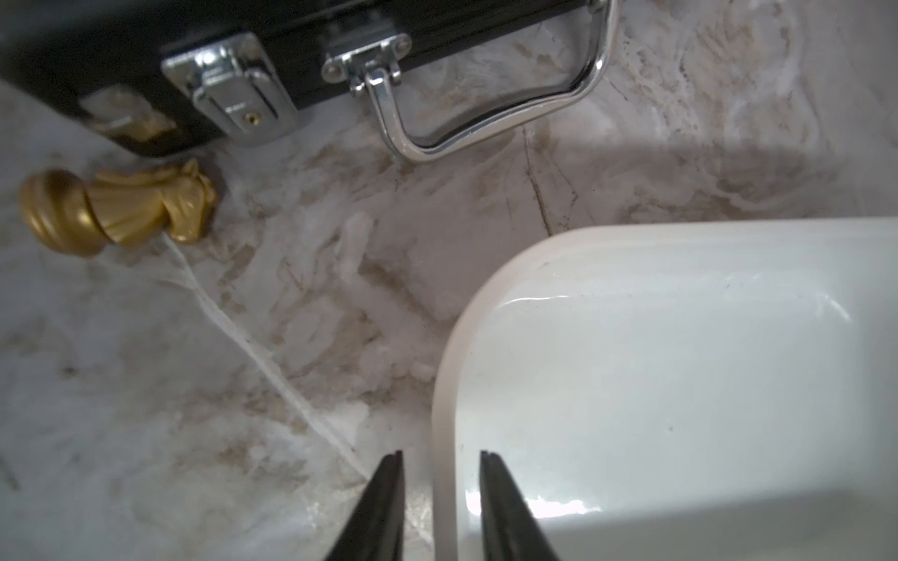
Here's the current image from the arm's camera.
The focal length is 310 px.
Query: If the small gold knob at (111, 209) were pushed to the left in the image, would it end up nearer the photo's centre?
Options: yes | no
Result: no
Query: In a frame centered on the metal handle at (485, 121) with image x pointing right, is the x coordinate of the small gold knob at (111, 209) positive or negative?
Options: negative | positive
Result: negative
Query: If the items were listed from top to bottom as they appear in the image, would the small gold knob at (111, 209) come before the metal handle at (485, 121)?
Options: yes | no
Result: no
